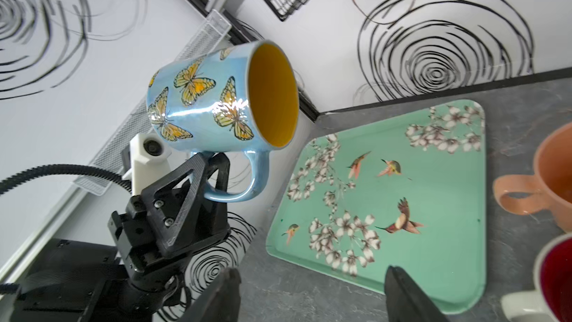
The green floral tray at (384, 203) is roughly 31.1 cm across.
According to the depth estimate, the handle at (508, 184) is 22.7 cm from the camera.
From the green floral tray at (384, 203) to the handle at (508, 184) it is 20.6 cm.
